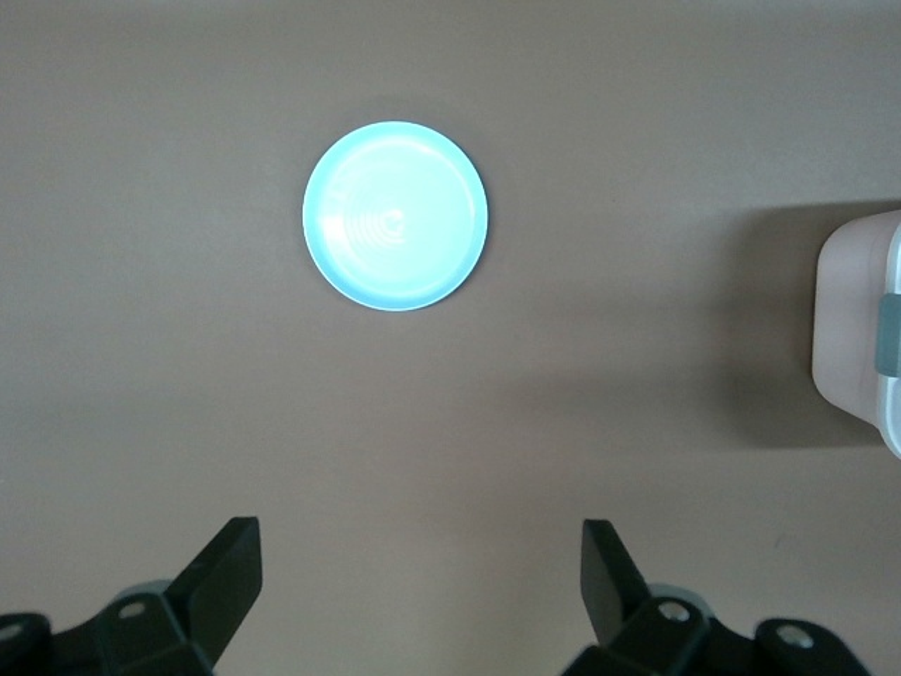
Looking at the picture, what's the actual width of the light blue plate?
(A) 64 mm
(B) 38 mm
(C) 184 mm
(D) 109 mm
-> (C)
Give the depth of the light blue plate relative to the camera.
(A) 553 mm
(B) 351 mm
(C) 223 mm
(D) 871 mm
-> (A)
